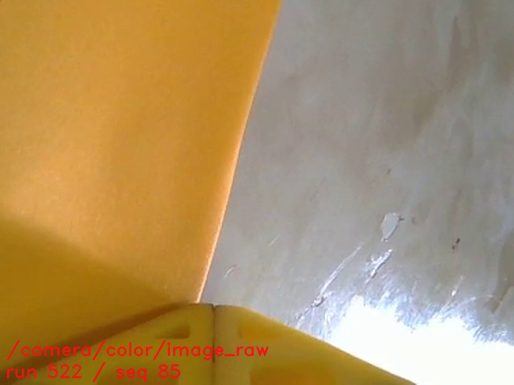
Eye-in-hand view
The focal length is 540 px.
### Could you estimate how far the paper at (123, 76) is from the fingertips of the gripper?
5 centimetres from the fingertips.

